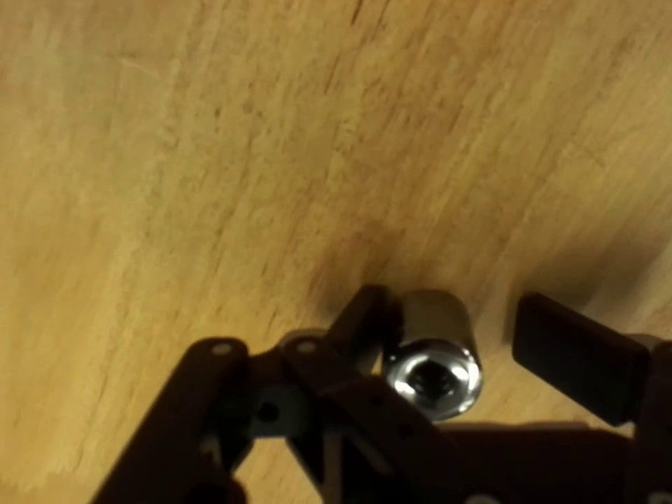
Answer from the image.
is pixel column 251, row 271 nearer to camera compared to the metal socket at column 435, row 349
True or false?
False

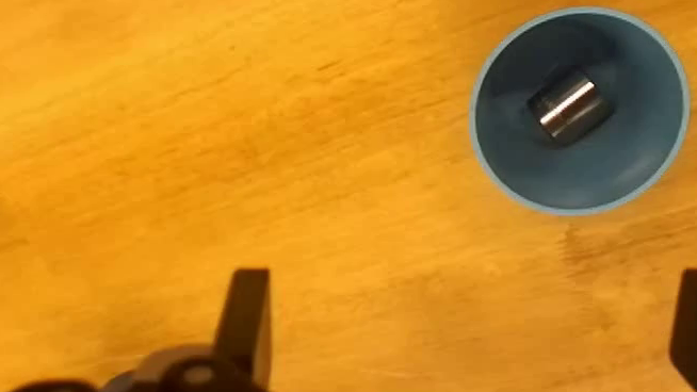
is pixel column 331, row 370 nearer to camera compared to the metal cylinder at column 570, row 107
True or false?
False

